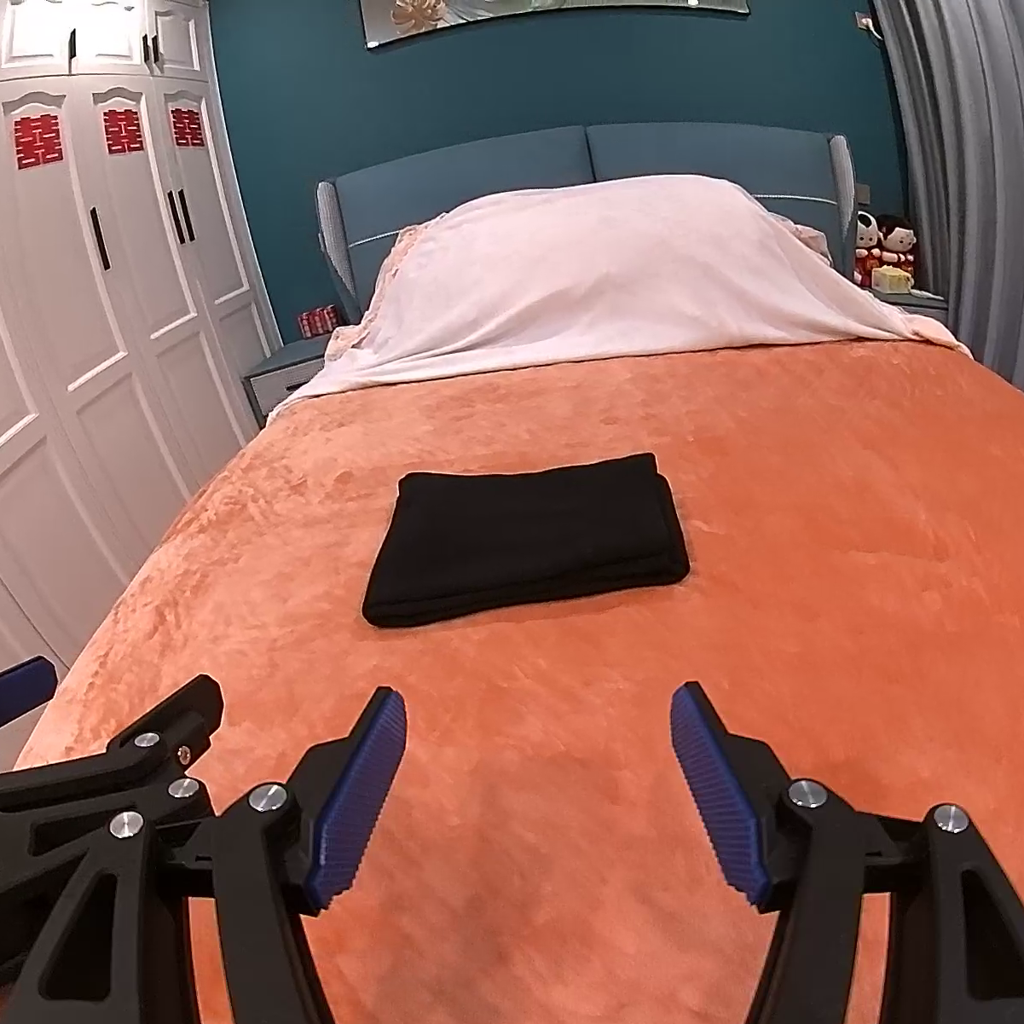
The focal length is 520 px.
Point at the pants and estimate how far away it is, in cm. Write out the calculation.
Location: (528, 540)
Edges: (377, 556), (675, 507)
Span in pixels = √((675 - 377)² + (556 - 507)²) = 302 px
Physical span ≈ 31.2 cm
Depth = focal length · physical span / span in pixels = 520 · 31.2 / 302 = 53.7 cm
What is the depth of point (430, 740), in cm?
38.0
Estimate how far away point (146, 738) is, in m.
0.093
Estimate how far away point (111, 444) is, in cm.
108.8
